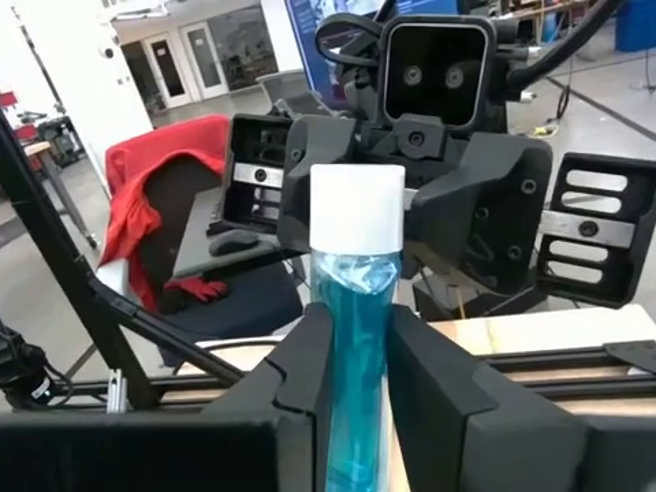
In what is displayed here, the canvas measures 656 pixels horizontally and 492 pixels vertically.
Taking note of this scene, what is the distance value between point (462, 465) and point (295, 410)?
2.5 cm

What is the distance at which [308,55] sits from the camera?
4.119 ft

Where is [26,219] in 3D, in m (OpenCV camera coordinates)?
(-0.380, -0.034, 0.546)

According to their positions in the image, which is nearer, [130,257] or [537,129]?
[130,257]

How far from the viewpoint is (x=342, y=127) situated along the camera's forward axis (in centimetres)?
18.0

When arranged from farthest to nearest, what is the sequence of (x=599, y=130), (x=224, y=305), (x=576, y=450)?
(x=599, y=130) → (x=224, y=305) → (x=576, y=450)

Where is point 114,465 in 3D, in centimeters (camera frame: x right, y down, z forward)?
(-1.7, 1.7, 3.5)

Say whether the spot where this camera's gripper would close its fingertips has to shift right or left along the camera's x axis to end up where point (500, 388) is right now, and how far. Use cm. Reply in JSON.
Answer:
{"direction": "right", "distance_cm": 1.8}

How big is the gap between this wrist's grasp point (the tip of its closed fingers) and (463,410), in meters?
0.05

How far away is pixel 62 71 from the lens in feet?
12.13

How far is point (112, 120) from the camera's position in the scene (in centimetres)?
400.5

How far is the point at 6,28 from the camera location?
406.6 cm

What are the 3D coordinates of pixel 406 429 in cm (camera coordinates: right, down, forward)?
(1.5, 3.6, 8.6)

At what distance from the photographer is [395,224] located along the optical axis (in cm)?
10.3

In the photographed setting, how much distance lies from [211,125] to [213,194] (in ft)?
1.06

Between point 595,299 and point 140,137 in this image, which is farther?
point 140,137

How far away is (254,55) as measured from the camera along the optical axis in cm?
547.1

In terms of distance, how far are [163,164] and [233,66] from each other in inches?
173.41

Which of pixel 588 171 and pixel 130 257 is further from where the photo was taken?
pixel 130 257

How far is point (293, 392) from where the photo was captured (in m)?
0.06

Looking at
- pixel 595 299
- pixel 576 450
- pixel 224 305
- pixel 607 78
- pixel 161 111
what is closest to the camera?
pixel 576 450

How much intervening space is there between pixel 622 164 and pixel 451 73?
0.08 metres

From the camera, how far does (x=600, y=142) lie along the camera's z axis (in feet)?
11.04

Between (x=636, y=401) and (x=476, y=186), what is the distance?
545mm

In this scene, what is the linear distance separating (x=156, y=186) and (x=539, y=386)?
4.496 feet

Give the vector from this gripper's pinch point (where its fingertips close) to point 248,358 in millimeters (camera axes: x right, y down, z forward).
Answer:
(-148, 178, 663)

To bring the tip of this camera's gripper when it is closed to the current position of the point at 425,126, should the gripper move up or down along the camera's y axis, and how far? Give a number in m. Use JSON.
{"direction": "up", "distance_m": 0.071}
